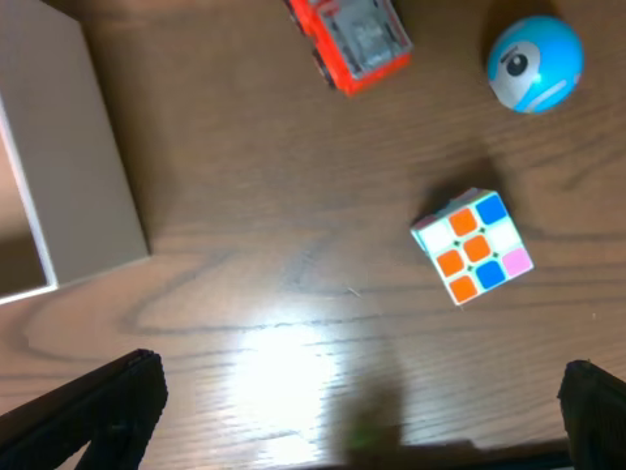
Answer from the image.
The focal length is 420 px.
Q1. Which of the red vehicle near (355, 31) or the colour cube near (468, 236) could be slid left, as the camera sees it, without getting any closer to the other?
A1. the red vehicle

Q2. Looking at this photo, which side of the colour cube near (468, 236) holds the red vehicle near (355, 31), left or right?
A2. left

